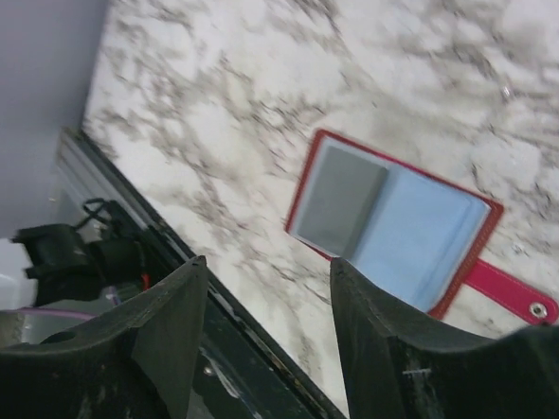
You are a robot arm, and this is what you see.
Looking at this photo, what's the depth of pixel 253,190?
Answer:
Approximately 38.6 centimetres
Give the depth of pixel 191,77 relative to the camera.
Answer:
Approximately 43.1 centimetres
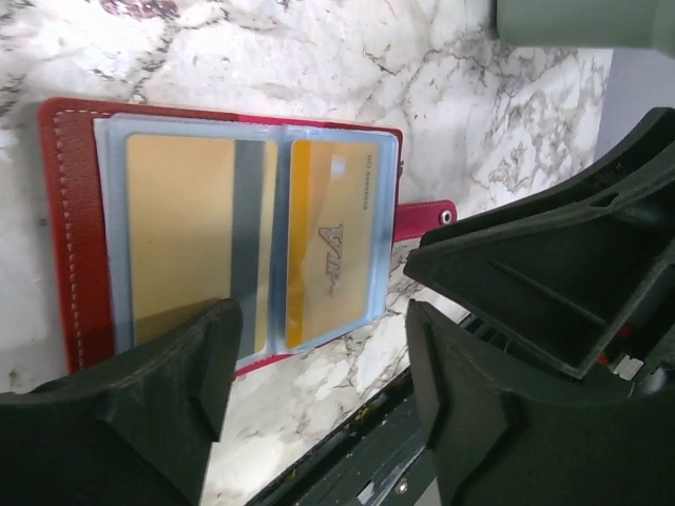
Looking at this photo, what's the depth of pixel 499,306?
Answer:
Approximately 17.2 centimetres
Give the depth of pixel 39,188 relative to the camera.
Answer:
Approximately 10.8 centimetres
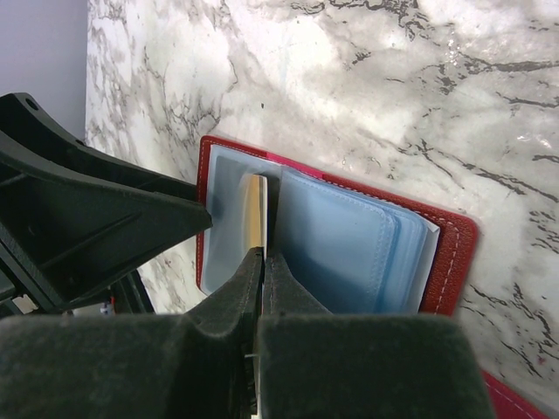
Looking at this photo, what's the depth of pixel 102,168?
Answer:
Approximately 19.8 centimetres
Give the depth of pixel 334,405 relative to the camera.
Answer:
Approximately 2.9 centimetres
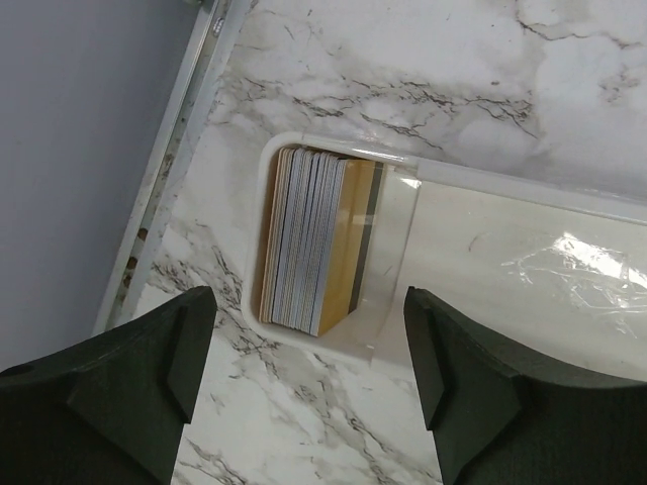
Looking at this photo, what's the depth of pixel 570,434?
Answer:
Approximately 5.3 centimetres
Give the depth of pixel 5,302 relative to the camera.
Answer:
Approximately 25.7 centimetres
